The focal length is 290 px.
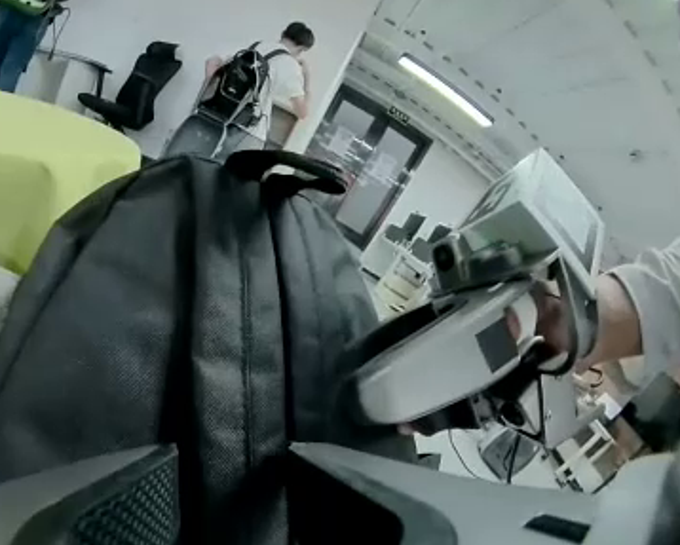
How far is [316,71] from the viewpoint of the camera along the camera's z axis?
7.478 ft

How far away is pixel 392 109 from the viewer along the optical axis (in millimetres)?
4685

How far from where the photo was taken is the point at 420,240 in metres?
4.11

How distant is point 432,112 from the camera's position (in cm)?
439.0

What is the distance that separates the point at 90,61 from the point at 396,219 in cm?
493.0

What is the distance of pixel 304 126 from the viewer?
2.41 m

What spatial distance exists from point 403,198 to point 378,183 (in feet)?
1.67

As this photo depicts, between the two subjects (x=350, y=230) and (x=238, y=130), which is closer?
(x=238, y=130)

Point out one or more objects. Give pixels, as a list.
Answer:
- backpack strap (299, 166)

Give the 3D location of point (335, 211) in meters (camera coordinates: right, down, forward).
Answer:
(-0.064, -1.112, 5.351)

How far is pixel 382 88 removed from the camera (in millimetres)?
4287

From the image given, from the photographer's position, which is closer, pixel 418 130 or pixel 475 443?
pixel 475 443

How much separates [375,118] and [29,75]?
16.196 feet

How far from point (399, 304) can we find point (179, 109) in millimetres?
3576

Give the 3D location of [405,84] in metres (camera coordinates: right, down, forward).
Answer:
(1.064, -2.655, 3.946)

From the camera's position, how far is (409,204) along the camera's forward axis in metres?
5.36

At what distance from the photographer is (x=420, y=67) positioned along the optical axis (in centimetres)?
281.8

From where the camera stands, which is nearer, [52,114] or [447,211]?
[52,114]
